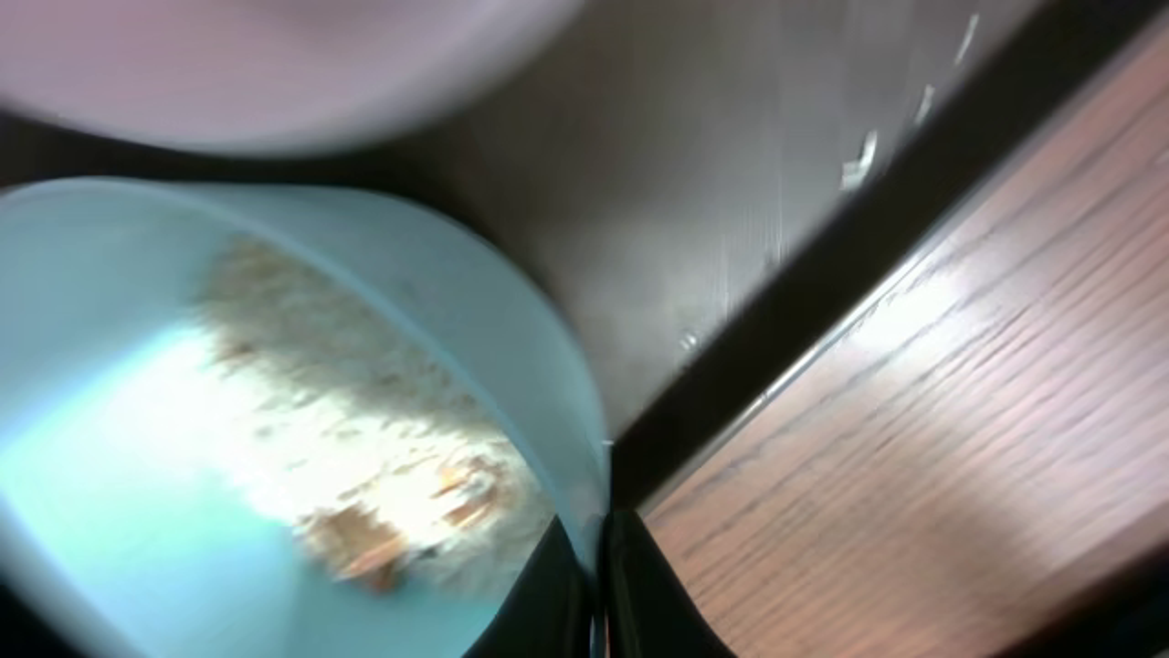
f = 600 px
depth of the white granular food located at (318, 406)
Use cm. 13.2 cm
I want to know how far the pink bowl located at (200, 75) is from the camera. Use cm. 10.8 cm
